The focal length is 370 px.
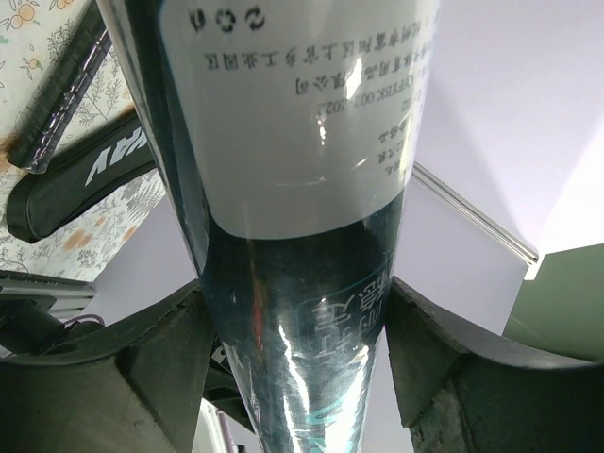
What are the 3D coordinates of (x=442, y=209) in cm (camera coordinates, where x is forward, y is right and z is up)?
(105.3, 39.8, 5.7)

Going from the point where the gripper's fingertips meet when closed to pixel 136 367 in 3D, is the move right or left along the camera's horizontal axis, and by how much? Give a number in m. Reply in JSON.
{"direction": "left", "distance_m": 0.030}

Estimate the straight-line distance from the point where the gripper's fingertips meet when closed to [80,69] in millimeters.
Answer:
292

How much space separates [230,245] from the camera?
81 millimetres

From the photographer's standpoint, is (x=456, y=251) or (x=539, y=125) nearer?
(x=539, y=125)

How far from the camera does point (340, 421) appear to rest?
146 mm

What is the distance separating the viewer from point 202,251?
89 mm

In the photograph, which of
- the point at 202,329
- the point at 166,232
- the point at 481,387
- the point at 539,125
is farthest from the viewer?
the point at 166,232

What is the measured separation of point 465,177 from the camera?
96.1 cm

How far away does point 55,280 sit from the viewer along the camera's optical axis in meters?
0.58

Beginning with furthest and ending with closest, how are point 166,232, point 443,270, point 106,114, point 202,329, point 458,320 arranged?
point 443,270, point 166,232, point 106,114, point 202,329, point 458,320

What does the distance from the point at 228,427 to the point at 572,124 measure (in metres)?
0.79

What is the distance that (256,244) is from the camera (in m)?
0.08

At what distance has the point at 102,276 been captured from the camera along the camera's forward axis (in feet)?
2.72

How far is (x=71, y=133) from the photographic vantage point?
1.261 ft

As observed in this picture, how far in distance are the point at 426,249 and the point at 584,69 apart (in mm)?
556

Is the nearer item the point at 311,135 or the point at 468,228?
the point at 311,135

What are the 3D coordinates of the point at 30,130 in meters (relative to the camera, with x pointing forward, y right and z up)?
(0.314, -0.236, 0.086)

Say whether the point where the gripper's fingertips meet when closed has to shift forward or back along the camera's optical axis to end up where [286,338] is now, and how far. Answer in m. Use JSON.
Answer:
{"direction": "back", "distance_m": 0.048}

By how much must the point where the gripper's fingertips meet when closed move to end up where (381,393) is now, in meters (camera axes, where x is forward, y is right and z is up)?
(0.721, 0.188, -0.369)

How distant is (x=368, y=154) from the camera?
7.0 cm

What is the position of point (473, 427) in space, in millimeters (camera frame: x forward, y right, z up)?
(66, 31, -36)

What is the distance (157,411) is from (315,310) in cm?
4.2

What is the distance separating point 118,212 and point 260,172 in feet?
2.17

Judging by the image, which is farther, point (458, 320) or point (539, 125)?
point (539, 125)

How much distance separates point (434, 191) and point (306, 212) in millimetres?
1044
